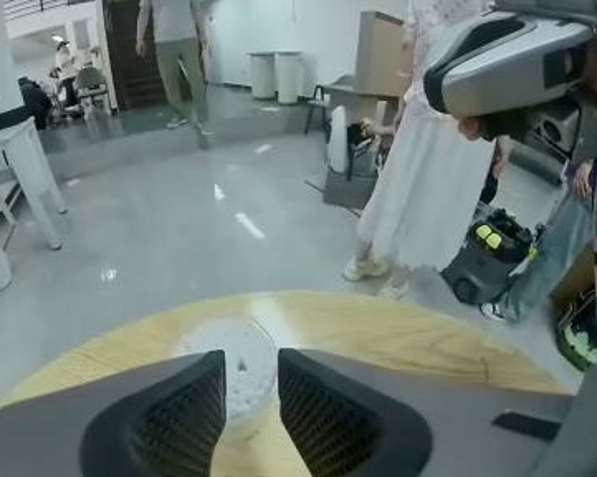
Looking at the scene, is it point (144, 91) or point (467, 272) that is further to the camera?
point (144, 91)

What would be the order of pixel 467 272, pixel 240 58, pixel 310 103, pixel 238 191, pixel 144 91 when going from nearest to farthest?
pixel 467 272 < pixel 238 191 < pixel 310 103 < pixel 144 91 < pixel 240 58

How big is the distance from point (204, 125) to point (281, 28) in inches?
94.03

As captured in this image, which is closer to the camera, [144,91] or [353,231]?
[353,231]

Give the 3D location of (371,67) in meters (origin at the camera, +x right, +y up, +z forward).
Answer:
(0.572, 1.221, 1.609)

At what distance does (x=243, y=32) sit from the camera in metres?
3.847

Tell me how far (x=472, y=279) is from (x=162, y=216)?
1.803 meters

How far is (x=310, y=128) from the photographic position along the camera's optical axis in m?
3.208

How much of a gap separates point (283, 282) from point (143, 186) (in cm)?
149.5

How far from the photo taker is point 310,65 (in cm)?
320.5

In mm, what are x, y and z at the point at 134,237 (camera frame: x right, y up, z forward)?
(-985, 0, 1302)

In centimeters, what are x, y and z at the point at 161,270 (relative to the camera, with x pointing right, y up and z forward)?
(-69.5, -17.3, 114.3)

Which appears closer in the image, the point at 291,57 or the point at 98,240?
the point at 98,240

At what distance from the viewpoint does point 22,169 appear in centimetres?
77.6

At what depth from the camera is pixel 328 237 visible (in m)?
1.501

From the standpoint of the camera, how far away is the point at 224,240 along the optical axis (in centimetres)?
137.8

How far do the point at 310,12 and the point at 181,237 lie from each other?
355.0 cm

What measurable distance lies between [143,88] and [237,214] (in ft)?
11.782

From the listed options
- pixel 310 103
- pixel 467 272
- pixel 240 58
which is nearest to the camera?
pixel 467 272

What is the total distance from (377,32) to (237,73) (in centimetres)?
411.2

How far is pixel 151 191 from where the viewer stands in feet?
5.694

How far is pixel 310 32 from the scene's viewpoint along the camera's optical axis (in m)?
2.933

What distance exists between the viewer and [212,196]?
1748 millimetres
